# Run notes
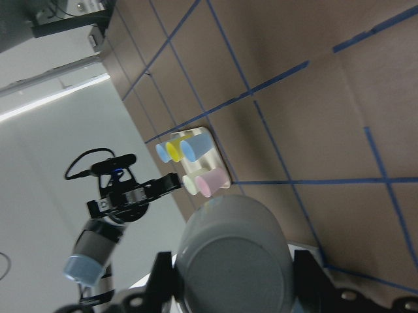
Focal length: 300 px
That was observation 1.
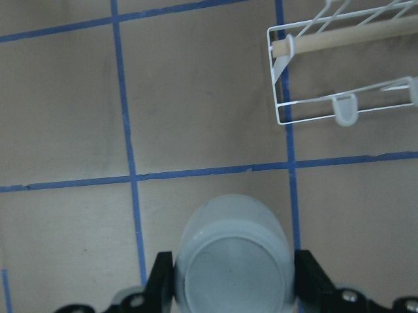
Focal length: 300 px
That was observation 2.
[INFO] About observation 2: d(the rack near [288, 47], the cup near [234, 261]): 19.3 cm
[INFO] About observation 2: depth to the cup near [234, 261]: 13.6 cm
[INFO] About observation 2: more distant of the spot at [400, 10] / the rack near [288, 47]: the spot at [400, 10]
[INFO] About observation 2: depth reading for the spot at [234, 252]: 13.6 cm
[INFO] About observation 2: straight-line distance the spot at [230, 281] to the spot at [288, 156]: 32.4 cm
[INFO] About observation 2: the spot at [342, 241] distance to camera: 43.7 cm
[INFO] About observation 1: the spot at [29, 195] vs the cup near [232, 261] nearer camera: the cup near [232, 261]
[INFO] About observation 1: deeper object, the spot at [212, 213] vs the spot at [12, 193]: the spot at [12, 193]
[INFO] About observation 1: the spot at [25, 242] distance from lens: 222.7 cm
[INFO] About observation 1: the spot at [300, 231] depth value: 80.8 cm
